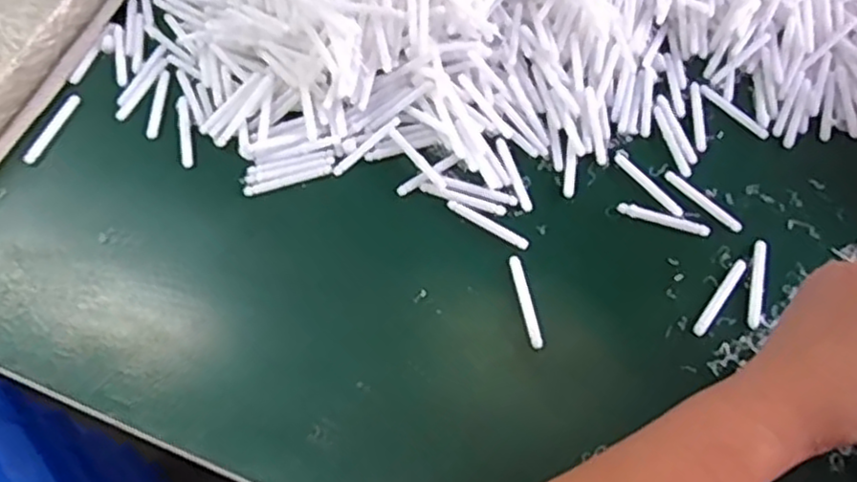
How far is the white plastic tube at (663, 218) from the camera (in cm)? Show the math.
Edges: (616, 207), (710, 232)
Actual size ≈ 6.5 cm
Apparent size = √((710 - 616)² + (232 - 207)²) = 97 px
Focal length ≈ 710 px
Depth = focal length · actual size / apparent size = 710 · 6.5 / 97 = 47.6 cm
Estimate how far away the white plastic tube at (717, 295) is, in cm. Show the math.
Edges: (744, 259), (695, 336)
Actual size ≈ 5.7 cm
Apparent size = √((744 - 695)² + (336 - 259)²) = 91 px
Depth = focal length · actual size / apparent size = 710 · 5.7 / 91 = 44.5 cm
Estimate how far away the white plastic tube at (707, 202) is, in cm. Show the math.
Edges: (665, 173), (741, 231)
Actual size ≈ 6.4 cm
Apparent size = √((741 - 665)² + (231 - 173)²) = 96 px
Depth = focal length · actual size / apparent size = 710 · 6.4 / 96 = 47.3 cm
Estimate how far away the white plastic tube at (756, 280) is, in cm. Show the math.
Edges: (760, 239), (753, 330)
Actual size ≈ 5.7 cm
Apparent size = √((760 - 753)² + (330 - 239)²) = 91 px
Depth = focal length · actual size / apparent size = 710 · 5.7 / 91 = 44.5 cm
